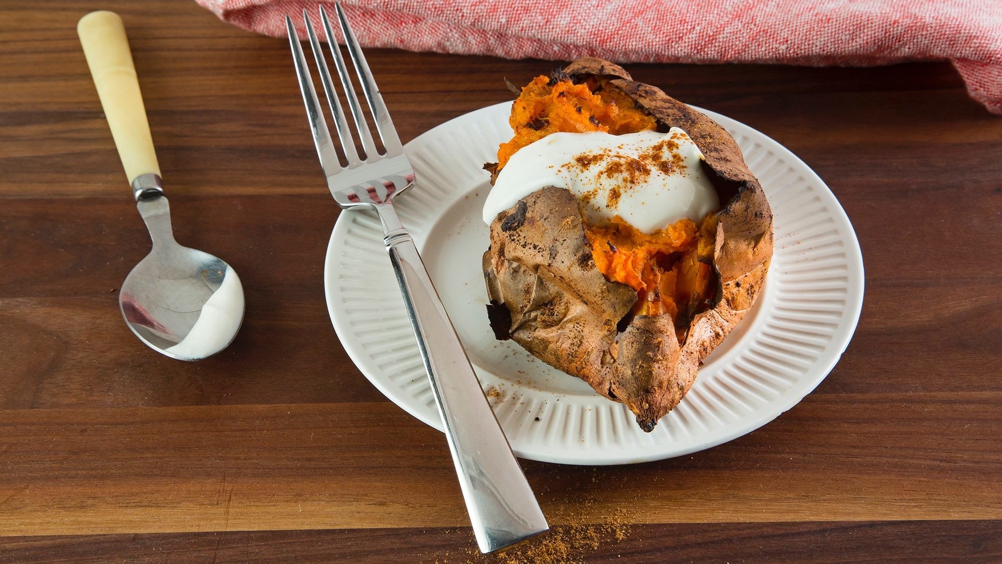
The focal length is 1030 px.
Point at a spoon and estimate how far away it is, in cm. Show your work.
Location: (169, 273)
Edge pixels: (94, 14), (199, 357)
Size in pixels = sqrt((199 - 94)**2 + (357 - 14)**2) = 359 px
Actual size ~ 13.1 cm
Depth = focal length * actual size / size in pixels = 1030 * 13.1 / 359 = 37.6 cm
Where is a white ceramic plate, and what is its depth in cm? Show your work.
Location: (553, 395)
Edge pixels: (328, 291), (853, 327)
Size in pixels = sqrt((853 - 328)**2 + (327 - 291)**2) = 526 px
Actual size ~ 17.8 cm
Depth = focal length * actual size / size in pixels = 1030 * 17.8 / 526 = 34.9 cm
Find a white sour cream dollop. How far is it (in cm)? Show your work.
Location: (612, 178)
Edge pixels: (500, 174), (712, 186)
Size in pixels = sqrt((712 - 500)**2 + (186 - 174)**2) = 212 px
Actual size ~ 6.6 cm
Depth = focal length * actual size / size in pixels = 1030 * 6.6 / 212 = 32.1 cm
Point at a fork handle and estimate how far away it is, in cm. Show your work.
Location: (464, 408)
Edge pixels: (386, 207), (515, 541)
Size in pixels = sqrt((515 - 386)**2 + (541 - 207)**2) = 358 px
Actual size ~ 10.6 cm
Depth = focal length * actual size / size in pixels = 1030 * 10.6 / 358 = 30.5 cm
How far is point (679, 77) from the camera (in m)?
0.472
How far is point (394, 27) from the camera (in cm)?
47.8
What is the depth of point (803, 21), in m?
0.453
